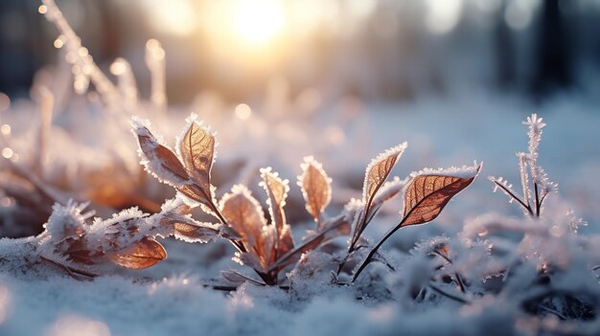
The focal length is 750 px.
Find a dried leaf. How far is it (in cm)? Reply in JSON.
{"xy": [198, 158], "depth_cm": 34.6}
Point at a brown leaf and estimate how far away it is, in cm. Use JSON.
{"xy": [375, 184], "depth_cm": 34.4}
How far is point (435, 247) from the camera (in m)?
0.33
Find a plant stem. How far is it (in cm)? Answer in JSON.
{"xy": [377, 248], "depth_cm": 33.7}
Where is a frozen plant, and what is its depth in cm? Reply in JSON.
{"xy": [314, 192], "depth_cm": 36.0}
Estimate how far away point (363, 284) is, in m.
0.36
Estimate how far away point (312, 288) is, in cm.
34.6
